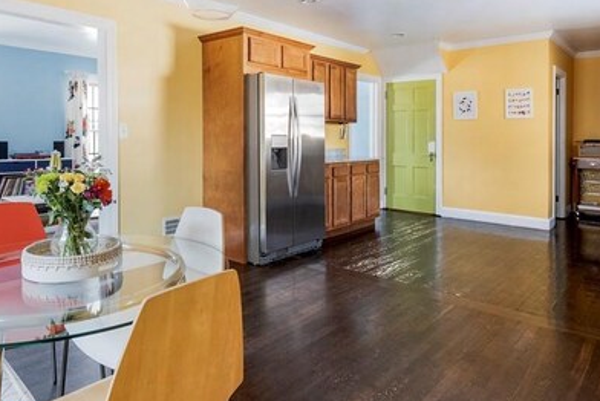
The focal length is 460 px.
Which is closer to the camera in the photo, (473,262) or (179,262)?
(179,262)

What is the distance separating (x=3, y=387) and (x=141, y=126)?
9.37 feet

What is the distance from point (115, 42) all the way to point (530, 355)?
3734 mm

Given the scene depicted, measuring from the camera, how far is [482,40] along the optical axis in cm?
614

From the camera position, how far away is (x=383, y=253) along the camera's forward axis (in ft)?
15.8

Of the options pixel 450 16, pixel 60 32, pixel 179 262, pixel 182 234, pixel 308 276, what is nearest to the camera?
pixel 179 262

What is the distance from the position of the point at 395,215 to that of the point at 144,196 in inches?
163

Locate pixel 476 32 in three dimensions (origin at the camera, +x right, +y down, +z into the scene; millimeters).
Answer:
(2265, -2165, 5720)

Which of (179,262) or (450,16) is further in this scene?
(450,16)

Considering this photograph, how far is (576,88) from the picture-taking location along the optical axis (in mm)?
7127

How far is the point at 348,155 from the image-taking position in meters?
6.53

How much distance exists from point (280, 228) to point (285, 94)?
130 cm

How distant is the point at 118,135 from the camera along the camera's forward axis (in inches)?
150

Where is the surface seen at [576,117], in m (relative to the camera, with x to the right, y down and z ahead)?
(4.31, -1.33, 7.16)

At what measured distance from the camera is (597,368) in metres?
2.54

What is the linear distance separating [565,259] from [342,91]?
3054mm

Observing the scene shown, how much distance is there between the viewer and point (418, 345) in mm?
2790

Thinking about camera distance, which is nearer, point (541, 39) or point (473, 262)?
point (473, 262)

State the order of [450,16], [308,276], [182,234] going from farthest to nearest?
[450,16]
[308,276]
[182,234]

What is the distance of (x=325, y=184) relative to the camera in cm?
510

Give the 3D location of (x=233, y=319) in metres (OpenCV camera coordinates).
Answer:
(-0.18, 0.31, 1.24)

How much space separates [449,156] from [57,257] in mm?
6020

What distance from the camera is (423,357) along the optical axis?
8.68ft
